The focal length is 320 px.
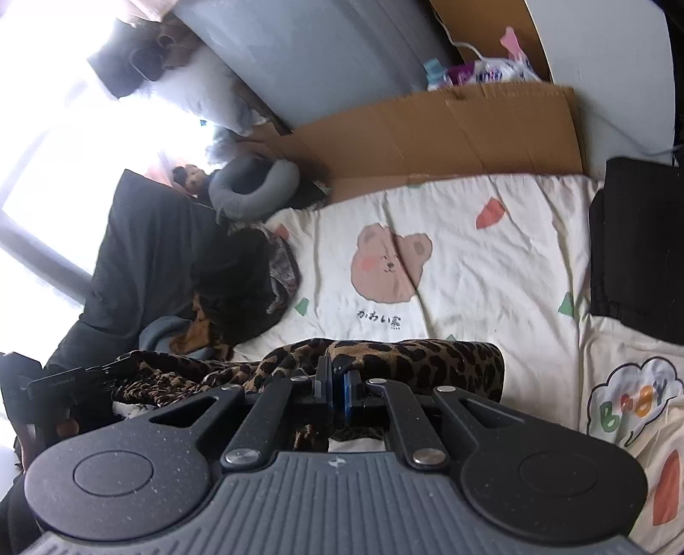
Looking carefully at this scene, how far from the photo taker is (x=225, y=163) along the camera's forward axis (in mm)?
865

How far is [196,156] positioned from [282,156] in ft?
0.953

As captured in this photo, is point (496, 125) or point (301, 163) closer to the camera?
point (496, 125)

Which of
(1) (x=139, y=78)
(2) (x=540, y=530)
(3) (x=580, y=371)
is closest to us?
(2) (x=540, y=530)

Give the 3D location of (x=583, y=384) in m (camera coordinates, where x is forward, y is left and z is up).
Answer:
(0.324, -0.324, -0.122)

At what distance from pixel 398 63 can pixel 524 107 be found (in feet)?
0.912

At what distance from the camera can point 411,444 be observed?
0.199 ft

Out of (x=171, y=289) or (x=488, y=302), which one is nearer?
(x=488, y=302)

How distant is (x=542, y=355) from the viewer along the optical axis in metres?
0.383

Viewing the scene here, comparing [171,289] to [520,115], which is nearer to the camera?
[520,115]

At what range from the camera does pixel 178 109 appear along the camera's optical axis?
70.3 cm

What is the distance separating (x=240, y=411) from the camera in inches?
3.16

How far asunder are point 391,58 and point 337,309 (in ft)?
1.792

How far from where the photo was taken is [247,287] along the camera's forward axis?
73.8 centimetres

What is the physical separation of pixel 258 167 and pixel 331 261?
39.2cm

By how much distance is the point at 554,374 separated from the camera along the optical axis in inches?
14.06

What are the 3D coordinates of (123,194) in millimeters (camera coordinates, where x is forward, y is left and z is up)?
(729, 637, 291)

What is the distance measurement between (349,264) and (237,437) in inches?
26.17

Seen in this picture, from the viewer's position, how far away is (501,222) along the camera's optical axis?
52.4 cm

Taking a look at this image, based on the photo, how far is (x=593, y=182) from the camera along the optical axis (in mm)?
421

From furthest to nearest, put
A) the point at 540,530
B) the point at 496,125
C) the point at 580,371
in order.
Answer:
the point at 496,125
the point at 580,371
the point at 540,530

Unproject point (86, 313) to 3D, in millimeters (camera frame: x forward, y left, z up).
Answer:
(712, 758, -59)
